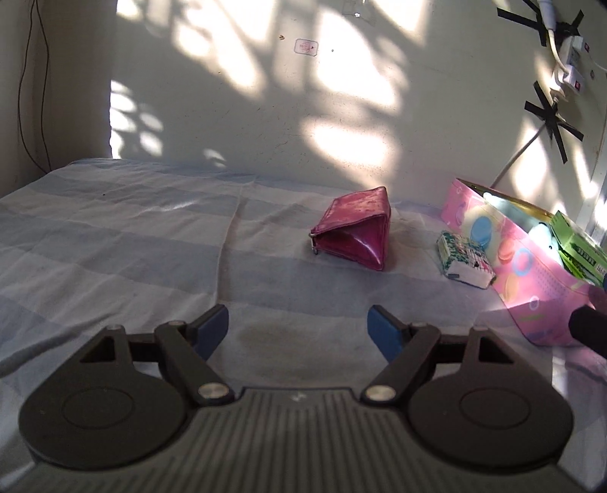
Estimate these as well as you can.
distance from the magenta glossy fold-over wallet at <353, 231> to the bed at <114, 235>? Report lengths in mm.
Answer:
The actual distance between the magenta glossy fold-over wallet at <353, 231> and the bed at <114, 235> is close to 220 millimetres.
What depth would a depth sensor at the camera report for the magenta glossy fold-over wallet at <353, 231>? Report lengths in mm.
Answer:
From where the picture was taken, the magenta glossy fold-over wallet at <353, 231> is about 248 millimetres away.
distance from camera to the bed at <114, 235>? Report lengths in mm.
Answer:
In camera coordinates, the bed at <114, 235> has a depth of 225 millimetres.
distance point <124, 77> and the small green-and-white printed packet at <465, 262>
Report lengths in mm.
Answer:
In the real scene, point <124, 77> and the small green-and-white printed packet at <465, 262> are separated by 556 millimetres, point to point.
